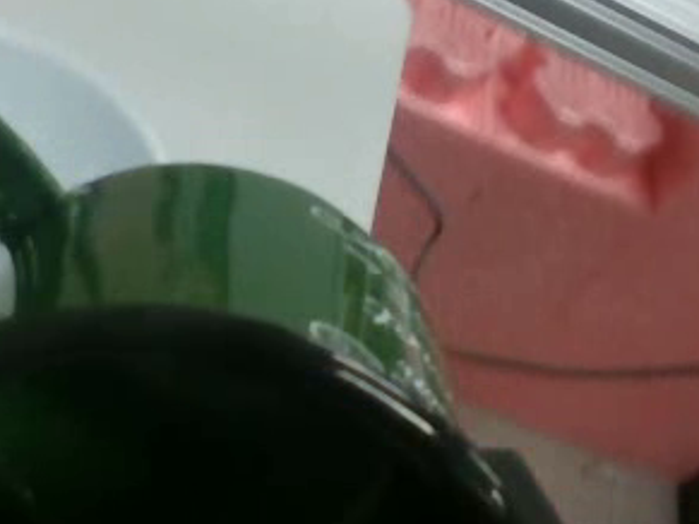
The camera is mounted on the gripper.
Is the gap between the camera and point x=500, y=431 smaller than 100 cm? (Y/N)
N
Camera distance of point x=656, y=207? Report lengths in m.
1.232 m from the camera.
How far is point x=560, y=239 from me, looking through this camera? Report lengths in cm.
Roughly 126.9 cm from the viewpoint.
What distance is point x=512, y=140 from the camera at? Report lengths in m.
Its depth is about 1.198 m.
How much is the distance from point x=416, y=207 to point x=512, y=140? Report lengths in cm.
It's about 10.5 cm.
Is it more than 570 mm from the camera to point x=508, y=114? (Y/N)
Y
